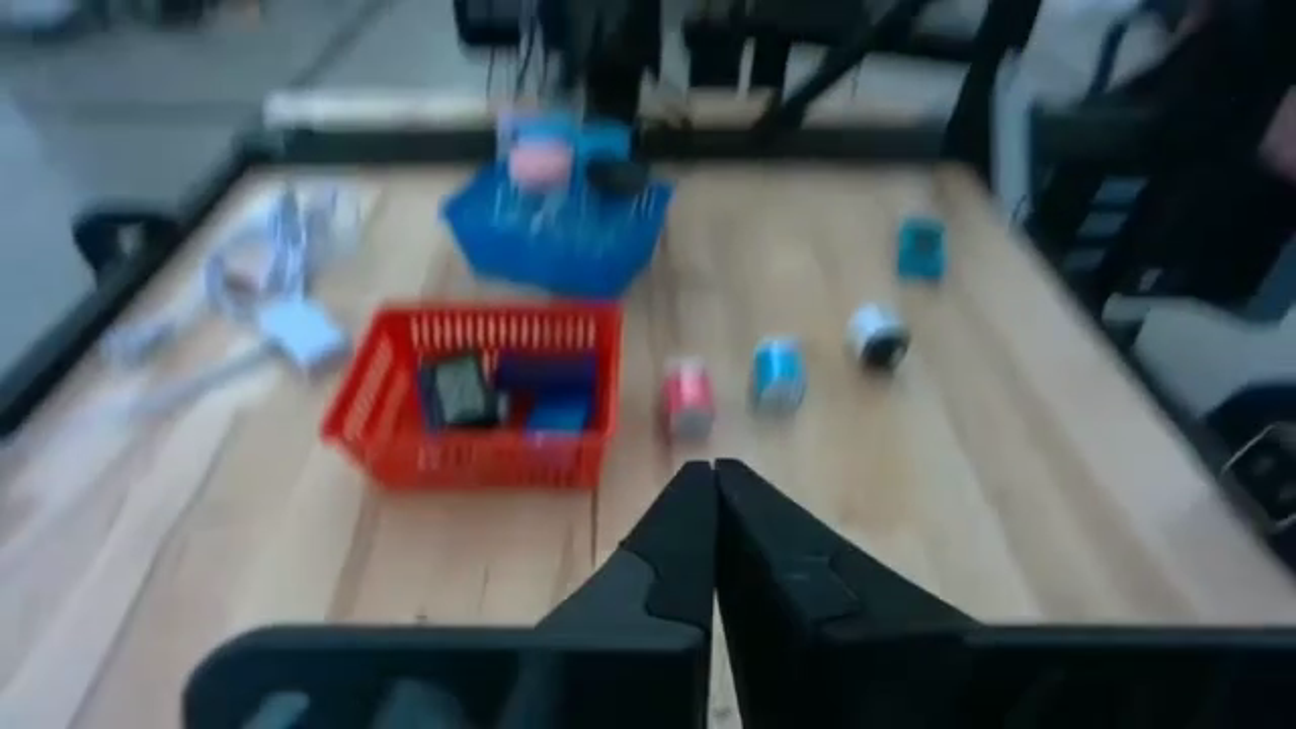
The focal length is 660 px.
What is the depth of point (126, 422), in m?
0.410
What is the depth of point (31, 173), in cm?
243.8
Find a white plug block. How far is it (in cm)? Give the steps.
Location: (298, 327)
Opposite edges: (281, 352), (324, 309)
Size in the image = √((324 - 281)² + (352 - 309)²) = 61 px
True size ≈ 4.1 cm
Distance = focal length × true size / size in the image = 660 × 4.1 / 61 = 44.4 cm
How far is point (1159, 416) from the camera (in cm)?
42.2
